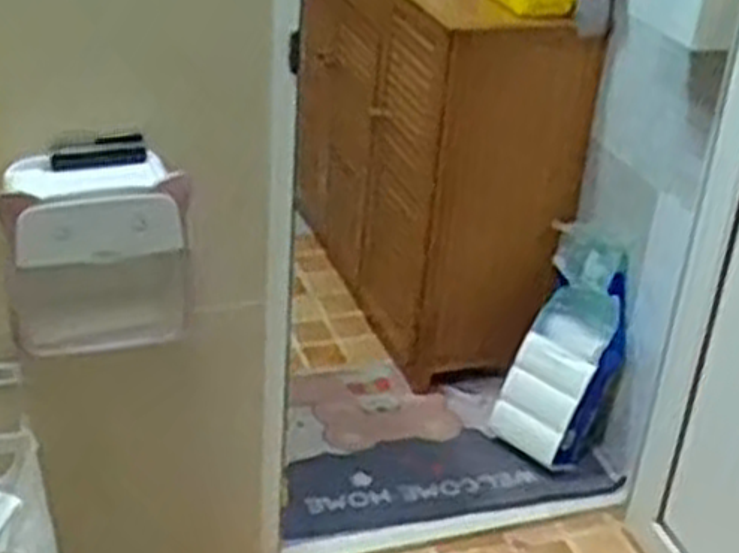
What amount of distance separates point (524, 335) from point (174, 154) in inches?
33.32

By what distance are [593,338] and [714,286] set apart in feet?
0.794

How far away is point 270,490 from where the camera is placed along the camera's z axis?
174.2cm

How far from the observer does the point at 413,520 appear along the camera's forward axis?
193.4cm

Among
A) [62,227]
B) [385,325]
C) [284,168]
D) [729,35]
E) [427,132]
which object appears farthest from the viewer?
[385,325]

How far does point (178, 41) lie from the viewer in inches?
55.40

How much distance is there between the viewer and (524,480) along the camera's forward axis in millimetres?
2018

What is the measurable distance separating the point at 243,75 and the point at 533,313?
854 mm

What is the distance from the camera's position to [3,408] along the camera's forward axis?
4.768 feet

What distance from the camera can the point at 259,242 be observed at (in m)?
1.506

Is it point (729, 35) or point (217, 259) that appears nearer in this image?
point (217, 259)

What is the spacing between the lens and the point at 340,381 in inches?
84.93

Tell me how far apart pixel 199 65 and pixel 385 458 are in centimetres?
91.1

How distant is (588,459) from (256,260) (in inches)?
32.88

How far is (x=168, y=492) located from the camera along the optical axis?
5.312 feet

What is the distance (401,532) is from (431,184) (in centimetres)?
59.3

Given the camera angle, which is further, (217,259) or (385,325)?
(385,325)

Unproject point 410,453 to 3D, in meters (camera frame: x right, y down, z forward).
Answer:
(0.074, 0.318, 2.074)

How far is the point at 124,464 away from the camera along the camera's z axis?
1.579 metres

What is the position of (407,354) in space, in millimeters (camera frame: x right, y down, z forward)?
(75, 156, 2290)

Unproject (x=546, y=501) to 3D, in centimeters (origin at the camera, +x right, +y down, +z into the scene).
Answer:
(30.4, 38.7, 199.2)

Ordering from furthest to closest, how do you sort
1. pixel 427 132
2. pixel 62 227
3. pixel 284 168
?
pixel 427 132, pixel 284 168, pixel 62 227
